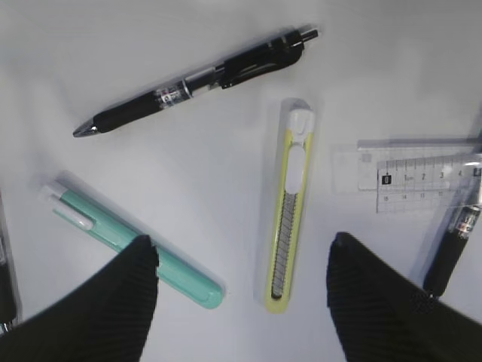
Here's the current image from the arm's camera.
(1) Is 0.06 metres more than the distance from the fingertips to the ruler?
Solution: No.
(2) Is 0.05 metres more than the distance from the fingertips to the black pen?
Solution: No.
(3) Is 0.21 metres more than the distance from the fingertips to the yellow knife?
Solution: Yes.
